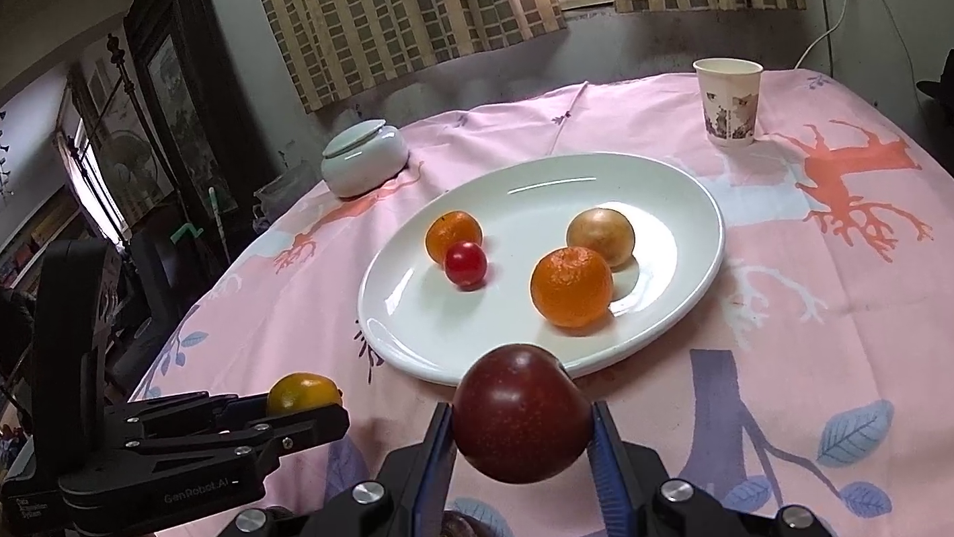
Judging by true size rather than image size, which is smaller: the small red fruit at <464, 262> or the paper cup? small red fruit
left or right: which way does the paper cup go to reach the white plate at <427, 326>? left
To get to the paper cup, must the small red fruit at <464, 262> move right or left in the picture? right
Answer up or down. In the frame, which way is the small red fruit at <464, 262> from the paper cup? down
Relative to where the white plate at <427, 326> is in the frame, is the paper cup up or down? up
